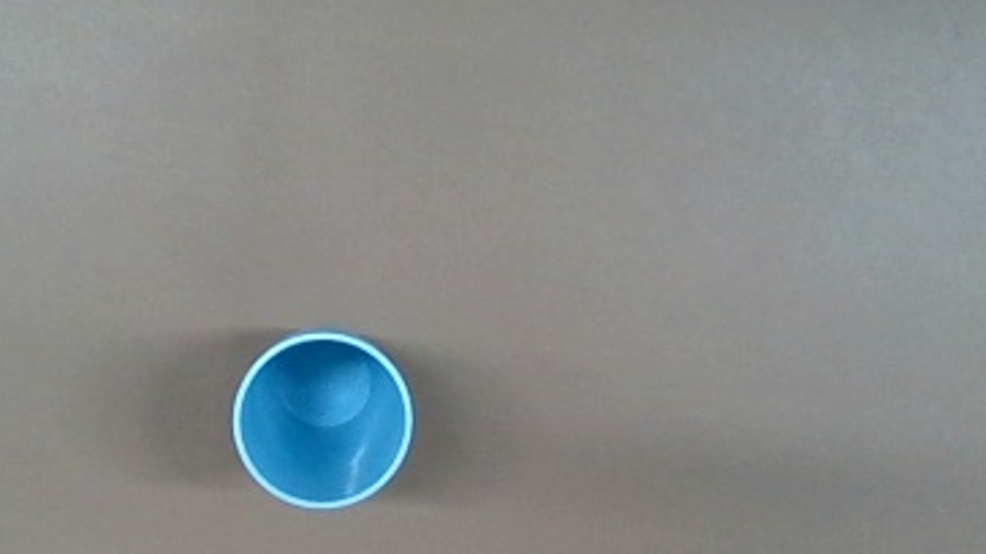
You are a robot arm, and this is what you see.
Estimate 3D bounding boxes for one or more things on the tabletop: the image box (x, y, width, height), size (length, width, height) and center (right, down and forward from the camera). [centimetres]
- blue cup: [231, 331, 182, 180]; [8.3, 7.2, 7.7]; [-8.2, 6.8, 51.5] cm

